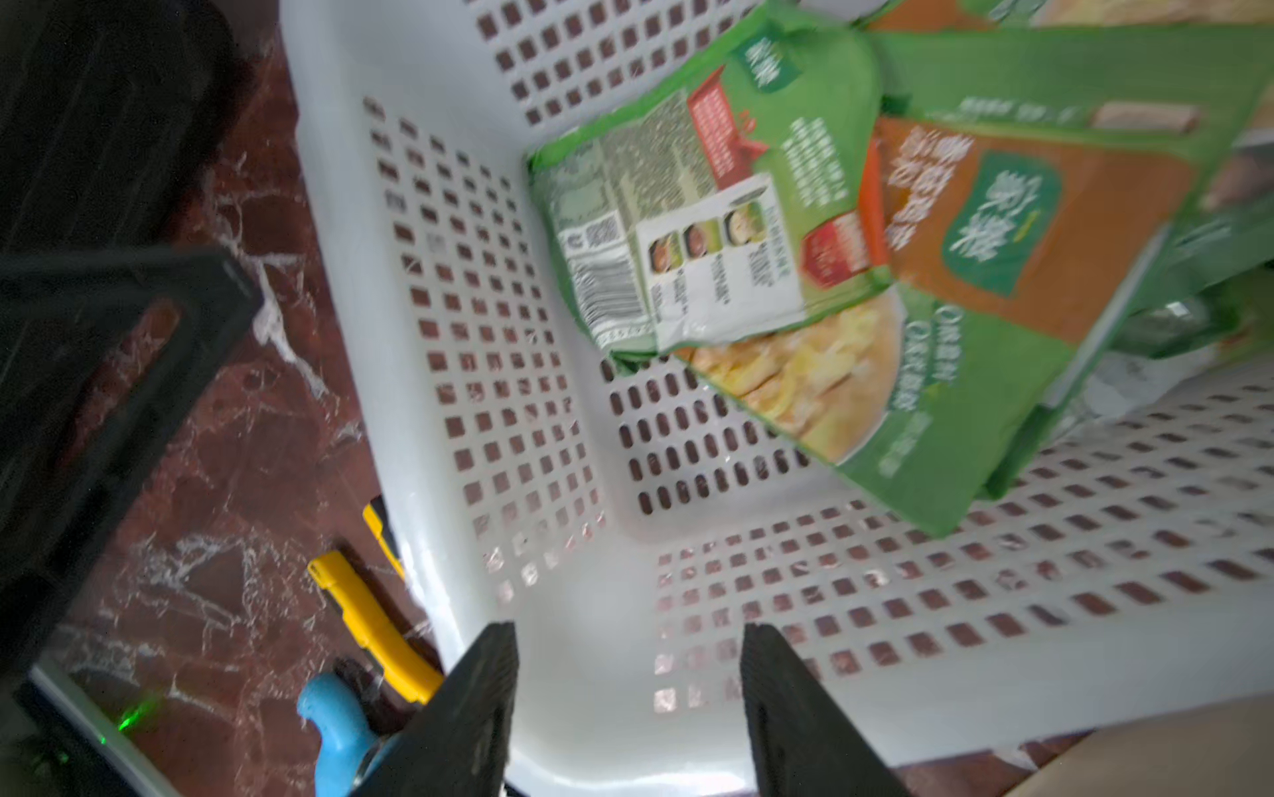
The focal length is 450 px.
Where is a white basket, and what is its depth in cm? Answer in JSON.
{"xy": [599, 507], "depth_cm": 20.7}
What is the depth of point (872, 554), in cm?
15.8
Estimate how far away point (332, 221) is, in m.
0.135
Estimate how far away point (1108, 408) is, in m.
0.166
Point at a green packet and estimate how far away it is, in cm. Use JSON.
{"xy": [697, 197], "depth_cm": 19.7}
